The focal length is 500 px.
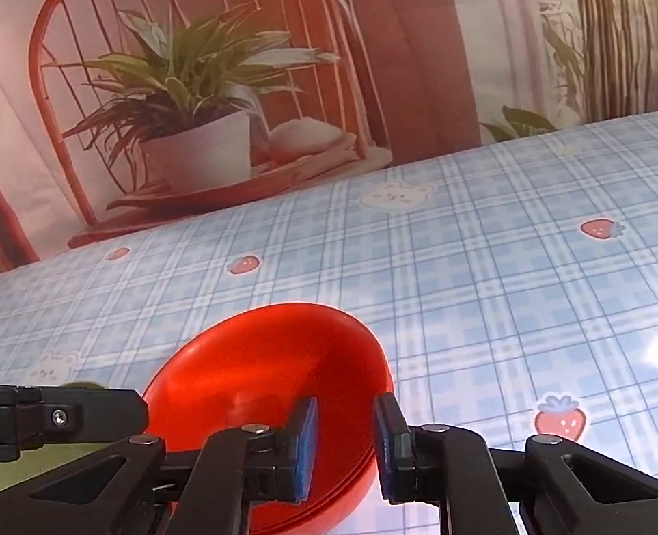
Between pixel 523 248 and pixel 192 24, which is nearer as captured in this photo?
pixel 523 248

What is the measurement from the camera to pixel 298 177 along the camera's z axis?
2.049ft

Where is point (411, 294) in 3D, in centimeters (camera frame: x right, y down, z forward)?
(5.2, 1.7, 32.2)

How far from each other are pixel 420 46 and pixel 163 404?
481 millimetres

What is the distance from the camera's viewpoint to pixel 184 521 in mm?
62

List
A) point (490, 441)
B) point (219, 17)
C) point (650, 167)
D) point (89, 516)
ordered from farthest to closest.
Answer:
1. point (219, 17)
2. point (650, 167)
3. point (490, 441)
4. point (89, 516)

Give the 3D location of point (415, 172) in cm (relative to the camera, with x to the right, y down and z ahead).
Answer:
(7.9, -8.8, 46.6)

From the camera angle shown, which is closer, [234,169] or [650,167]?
[650,167]

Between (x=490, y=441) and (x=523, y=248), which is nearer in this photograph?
(x=490, y=441)

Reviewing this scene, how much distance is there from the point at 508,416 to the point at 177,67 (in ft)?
1.666

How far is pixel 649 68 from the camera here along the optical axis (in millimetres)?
499

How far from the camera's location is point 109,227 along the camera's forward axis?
0.676 meters

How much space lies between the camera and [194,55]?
0.533 meters

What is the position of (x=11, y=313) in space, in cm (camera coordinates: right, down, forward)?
(-35.3, 4.8, 48.8)

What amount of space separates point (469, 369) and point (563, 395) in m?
0.053

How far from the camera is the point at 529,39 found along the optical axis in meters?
0.510

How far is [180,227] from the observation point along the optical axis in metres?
0.525

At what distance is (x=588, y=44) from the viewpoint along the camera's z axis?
0.500m

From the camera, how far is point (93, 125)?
0.583m

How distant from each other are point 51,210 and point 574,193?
26.06 inches

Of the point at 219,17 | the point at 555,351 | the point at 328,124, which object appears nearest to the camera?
the point at 555,351

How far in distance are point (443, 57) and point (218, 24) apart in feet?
0.835
